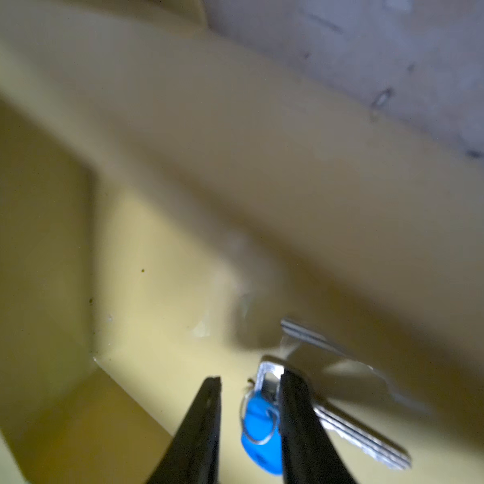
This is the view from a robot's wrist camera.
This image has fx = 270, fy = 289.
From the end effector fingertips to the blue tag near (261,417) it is 0.6 inches.
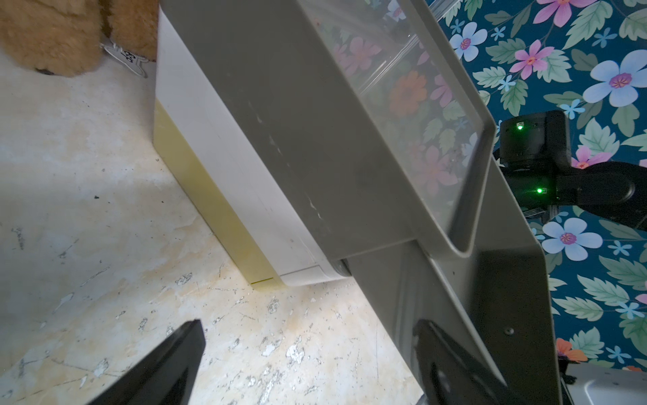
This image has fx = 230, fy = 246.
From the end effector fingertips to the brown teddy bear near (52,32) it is 11.3 inches.
